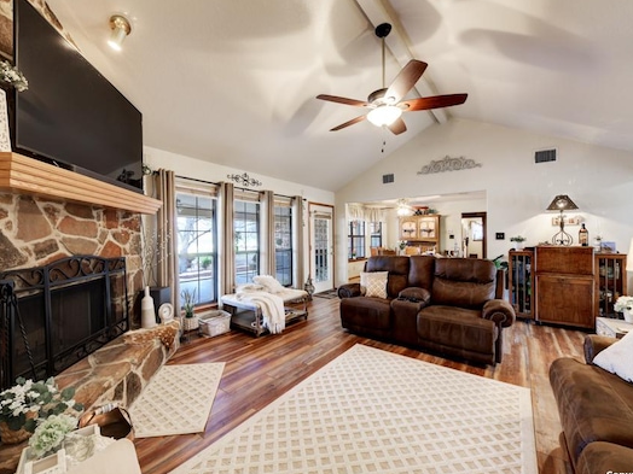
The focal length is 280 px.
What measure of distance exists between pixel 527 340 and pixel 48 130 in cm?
539

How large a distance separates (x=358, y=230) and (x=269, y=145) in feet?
14.7

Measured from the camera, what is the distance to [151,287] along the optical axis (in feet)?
11.2

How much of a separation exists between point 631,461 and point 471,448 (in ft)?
3.25

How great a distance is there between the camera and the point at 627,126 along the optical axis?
3569 mm

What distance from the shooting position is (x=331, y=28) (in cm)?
271

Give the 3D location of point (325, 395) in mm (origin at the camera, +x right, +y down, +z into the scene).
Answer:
(60, 1391, 2448)

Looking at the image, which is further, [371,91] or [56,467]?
[371,91]

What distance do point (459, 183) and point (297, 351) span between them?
432cm

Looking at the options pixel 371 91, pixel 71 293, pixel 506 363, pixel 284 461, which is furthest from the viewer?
pixel 371 91

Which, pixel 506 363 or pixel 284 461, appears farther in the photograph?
pixel 506 363

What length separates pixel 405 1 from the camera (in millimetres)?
2478

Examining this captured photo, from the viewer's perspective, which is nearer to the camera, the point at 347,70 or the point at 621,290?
the point at 347,70

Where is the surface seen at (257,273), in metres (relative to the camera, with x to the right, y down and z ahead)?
(-1.17, 0.70, 5.28)

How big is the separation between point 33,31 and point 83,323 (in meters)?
2.25

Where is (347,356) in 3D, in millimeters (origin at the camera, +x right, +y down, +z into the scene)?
(328, 1373, 3215)

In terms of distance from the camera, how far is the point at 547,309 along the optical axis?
14.3ft

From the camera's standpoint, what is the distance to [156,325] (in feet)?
10.2

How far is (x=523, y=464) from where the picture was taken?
1.77 metres

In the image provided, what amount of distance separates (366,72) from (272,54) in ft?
4.38

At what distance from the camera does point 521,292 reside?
15.4 feet

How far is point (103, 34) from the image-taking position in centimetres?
220

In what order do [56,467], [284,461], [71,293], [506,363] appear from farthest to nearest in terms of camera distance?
[506,363] → [71,293] → [284,461] → [56,467]
